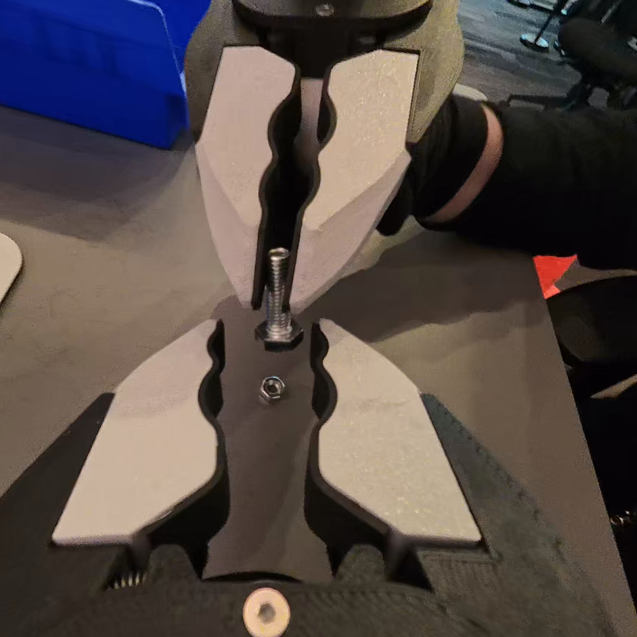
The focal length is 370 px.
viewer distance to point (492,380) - 27.8 centimeters
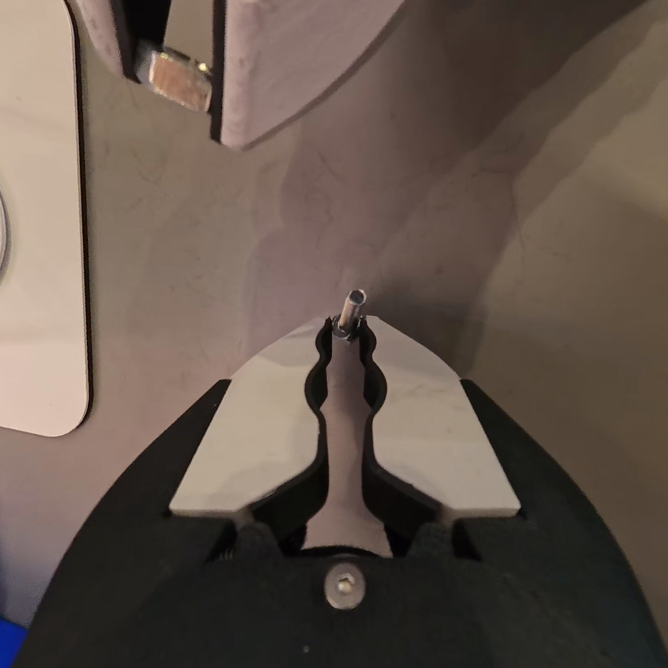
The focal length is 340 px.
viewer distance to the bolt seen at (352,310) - 12.2 centimeters
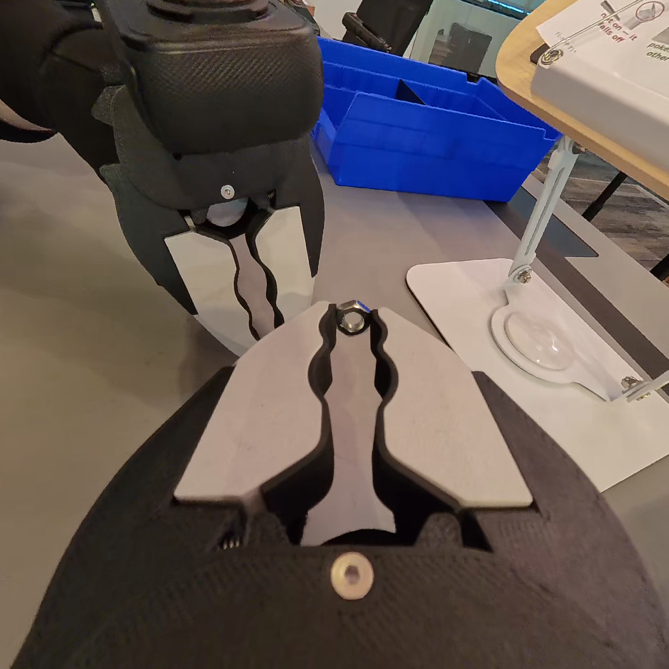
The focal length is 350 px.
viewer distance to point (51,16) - 17.3 centimeters
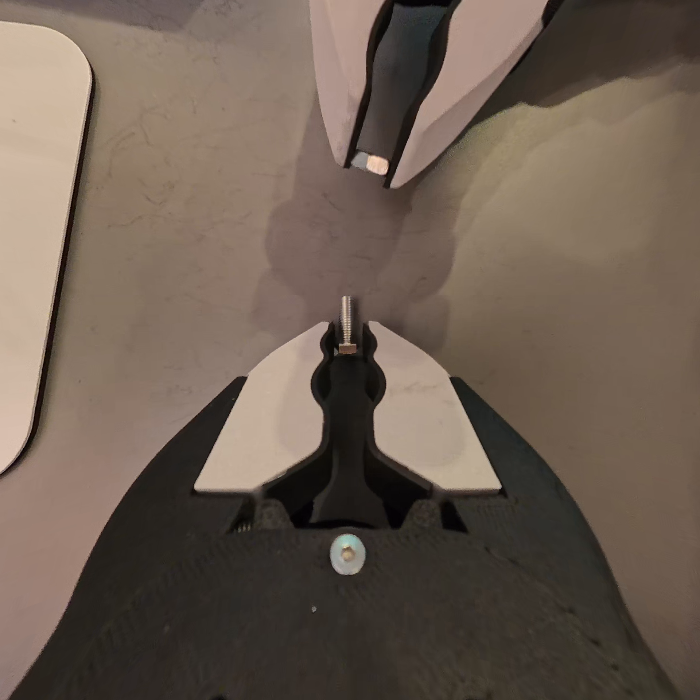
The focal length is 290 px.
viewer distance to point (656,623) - 13.9 centimeters
